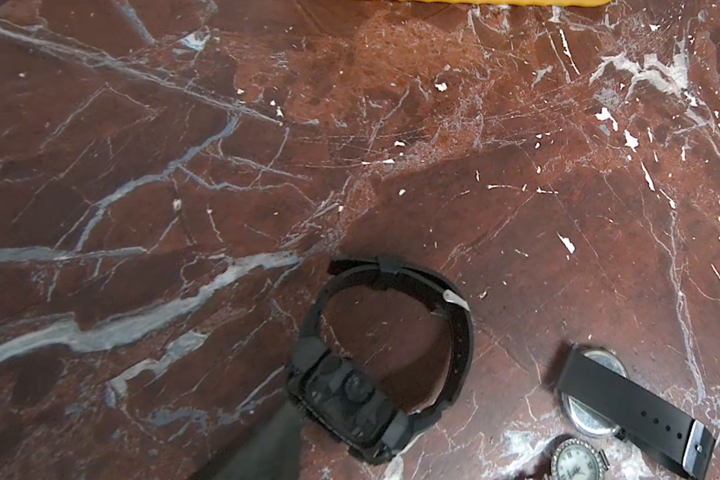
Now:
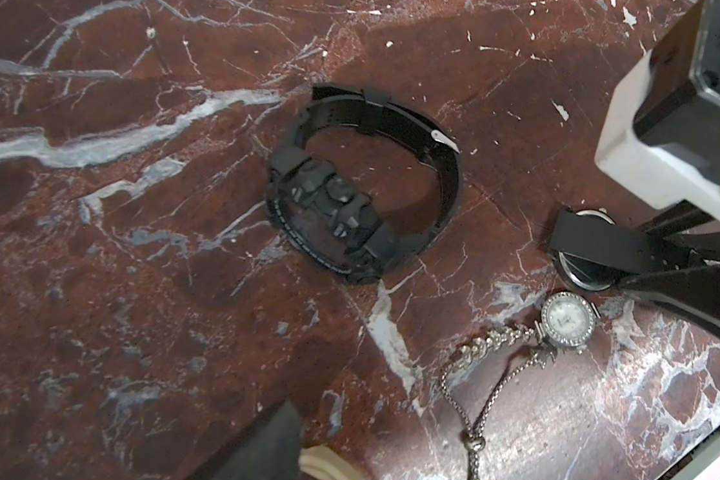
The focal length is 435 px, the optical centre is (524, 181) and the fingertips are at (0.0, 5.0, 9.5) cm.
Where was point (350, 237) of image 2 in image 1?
[367, 434]
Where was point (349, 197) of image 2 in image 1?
[366, 396]
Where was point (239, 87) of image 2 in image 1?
[259, 251]
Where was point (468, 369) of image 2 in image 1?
out of view
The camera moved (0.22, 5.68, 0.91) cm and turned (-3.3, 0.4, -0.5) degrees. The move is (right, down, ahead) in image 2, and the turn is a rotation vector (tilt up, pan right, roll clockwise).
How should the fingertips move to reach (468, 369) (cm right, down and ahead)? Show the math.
In image 1: out of view, so can't triangulate
Estimated depth ≈ 19.6 cm
Right of the camera ≈ -2.5 cm
Down from the camera ≈ 7.9 cm
Offset = (right, down, depth) - fingertips = (-2.5, 7.9, 19.6) - (0.0, 5.0, 9.5) = (-2.5, 2.9, 10.1) cm
Between the fingers? no
